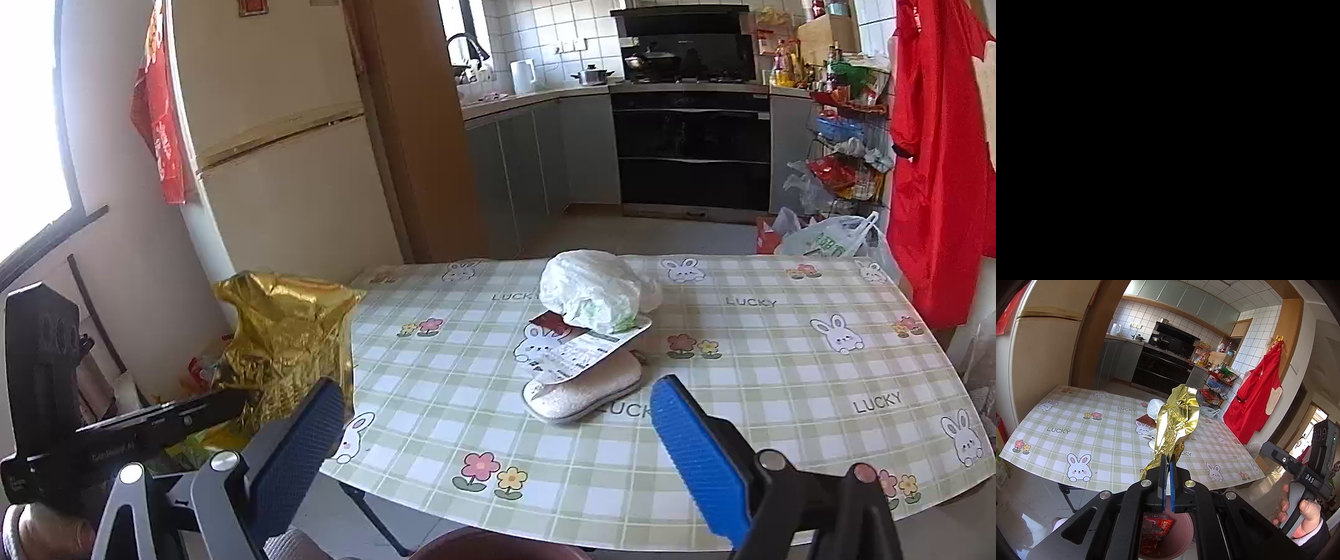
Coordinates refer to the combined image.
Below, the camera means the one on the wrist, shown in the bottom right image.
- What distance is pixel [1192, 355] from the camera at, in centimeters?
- 237.4cm
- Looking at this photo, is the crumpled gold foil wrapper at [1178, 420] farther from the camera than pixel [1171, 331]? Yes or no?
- No
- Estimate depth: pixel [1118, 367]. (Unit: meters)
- 2.003m
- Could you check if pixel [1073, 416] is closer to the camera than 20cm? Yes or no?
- No
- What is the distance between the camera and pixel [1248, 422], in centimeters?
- 95.0cm
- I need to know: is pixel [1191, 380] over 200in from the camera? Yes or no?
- No
